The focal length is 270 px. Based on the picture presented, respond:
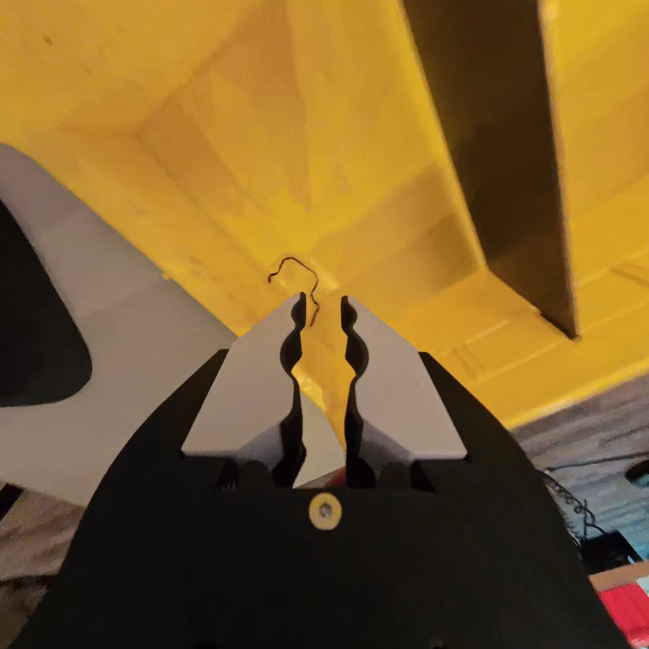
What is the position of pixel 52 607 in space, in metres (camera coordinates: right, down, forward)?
(-0.042, 0.043, 0.042)

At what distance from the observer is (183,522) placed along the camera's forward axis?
4.8 cm

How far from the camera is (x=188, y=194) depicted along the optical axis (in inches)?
5.96

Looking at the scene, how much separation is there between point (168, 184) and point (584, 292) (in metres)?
0.23

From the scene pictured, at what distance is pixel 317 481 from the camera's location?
42.9cm

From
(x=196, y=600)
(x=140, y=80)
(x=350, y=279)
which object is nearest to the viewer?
(x=196, y=600)

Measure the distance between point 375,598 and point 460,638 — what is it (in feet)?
0.04

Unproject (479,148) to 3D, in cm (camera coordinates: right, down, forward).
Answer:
(7.1, -8.1, 12.5)

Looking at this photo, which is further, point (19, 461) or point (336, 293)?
point (19, 461)

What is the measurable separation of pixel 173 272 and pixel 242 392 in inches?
3.15

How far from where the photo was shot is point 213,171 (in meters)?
0.15

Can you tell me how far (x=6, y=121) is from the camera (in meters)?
0.08

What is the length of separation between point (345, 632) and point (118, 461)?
0.06 metres

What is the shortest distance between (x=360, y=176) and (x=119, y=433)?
0.30 m

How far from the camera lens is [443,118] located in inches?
5.56

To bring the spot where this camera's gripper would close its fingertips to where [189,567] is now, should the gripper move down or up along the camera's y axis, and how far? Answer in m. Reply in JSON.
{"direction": "down", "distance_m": 0.053}

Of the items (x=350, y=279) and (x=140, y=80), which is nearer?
(x=140, y=80)

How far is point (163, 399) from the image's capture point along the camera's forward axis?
240 mm

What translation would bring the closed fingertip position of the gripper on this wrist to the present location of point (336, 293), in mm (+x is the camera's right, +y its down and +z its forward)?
(8, -8, 48)

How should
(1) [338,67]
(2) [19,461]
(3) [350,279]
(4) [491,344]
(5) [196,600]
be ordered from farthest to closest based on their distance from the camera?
(2) [19,461]
(3) [350,279]
(4) [491,344]
(1) [338,67]
(5) [196,600]

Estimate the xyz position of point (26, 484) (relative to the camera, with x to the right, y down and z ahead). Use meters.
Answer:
(-0.309, 0.166, 0.282)

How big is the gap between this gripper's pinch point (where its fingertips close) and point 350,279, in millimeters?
50

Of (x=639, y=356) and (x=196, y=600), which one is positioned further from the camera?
(x=639, y=356)

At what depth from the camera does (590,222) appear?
176 millimetres

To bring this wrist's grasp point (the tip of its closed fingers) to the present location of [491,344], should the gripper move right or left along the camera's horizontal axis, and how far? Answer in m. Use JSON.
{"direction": "right", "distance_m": 0.100}

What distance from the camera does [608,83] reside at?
5.82 inches

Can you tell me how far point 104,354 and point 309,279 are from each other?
0.546 feet
